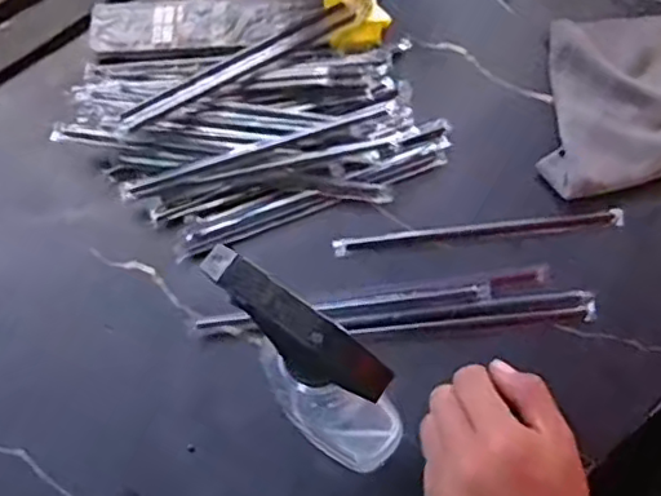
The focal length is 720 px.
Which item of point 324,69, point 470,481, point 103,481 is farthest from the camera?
point 324,69

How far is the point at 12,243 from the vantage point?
541 mm

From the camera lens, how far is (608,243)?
52.1 centimetres

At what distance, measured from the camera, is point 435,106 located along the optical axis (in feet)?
1.841

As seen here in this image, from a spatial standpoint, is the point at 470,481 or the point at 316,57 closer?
the point at 470,481

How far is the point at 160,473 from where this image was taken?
0.492m

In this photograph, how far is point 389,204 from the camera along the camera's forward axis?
53.5 cm

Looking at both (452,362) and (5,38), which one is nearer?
(452,362)

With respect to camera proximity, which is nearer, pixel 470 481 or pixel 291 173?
pixel 470 481

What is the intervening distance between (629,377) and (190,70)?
39.7 centimetres

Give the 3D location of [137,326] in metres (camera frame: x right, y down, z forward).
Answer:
(-0.139, 0.056, 0.522)

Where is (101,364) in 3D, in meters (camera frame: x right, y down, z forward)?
(-0.163, 0.083, 0.517)

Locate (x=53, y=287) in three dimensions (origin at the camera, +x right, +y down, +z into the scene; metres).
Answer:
(-0.202, 0.029, 0.532)

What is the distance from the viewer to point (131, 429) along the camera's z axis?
1.644 feet

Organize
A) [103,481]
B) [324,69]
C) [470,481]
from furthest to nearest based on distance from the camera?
[324,69], [103,481], [470,481]

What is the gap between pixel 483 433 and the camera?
0.432 m

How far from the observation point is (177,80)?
0.559 metres

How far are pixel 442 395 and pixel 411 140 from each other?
198 millimetres

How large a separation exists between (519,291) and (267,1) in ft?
0.997

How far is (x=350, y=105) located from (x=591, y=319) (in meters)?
0.236

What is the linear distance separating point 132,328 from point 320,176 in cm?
17.6

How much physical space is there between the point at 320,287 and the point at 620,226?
0.224m

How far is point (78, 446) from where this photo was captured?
501 mm
